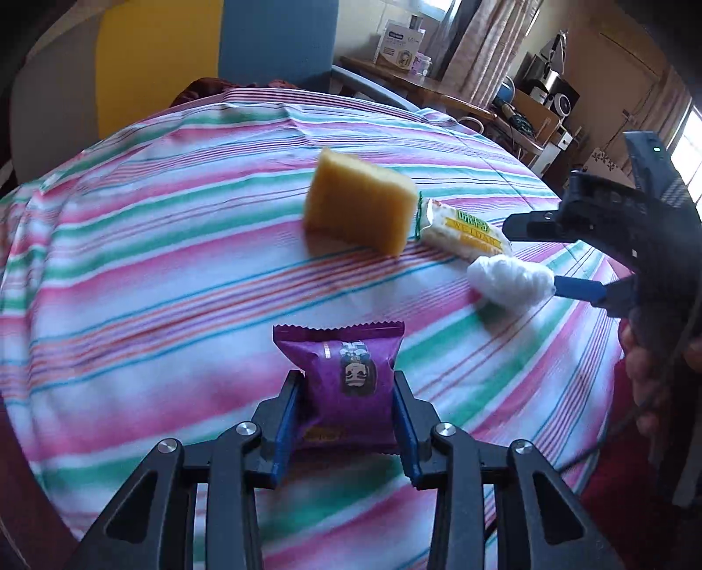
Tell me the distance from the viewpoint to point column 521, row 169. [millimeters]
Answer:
467 millimeters
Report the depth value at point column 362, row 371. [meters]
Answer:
0.097 meters
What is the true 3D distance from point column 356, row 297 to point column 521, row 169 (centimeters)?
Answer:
59.2 centimeters
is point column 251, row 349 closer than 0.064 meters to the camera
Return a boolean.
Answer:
false
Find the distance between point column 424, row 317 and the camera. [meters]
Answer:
0.169 meters
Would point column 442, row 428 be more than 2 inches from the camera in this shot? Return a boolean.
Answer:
true
